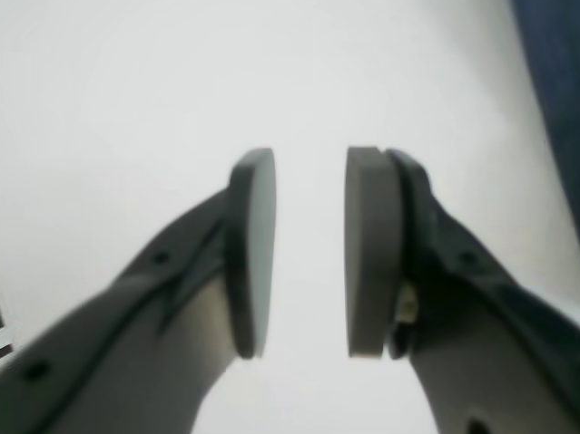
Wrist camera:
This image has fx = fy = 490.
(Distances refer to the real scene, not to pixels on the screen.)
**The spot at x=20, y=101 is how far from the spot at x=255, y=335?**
27.7 centimeters

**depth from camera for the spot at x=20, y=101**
30.6 centimeters

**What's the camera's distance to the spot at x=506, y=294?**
7.0 centimeters

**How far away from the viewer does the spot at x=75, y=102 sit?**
28.6 centimeters

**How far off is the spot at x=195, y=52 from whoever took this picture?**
24.2 centimeters

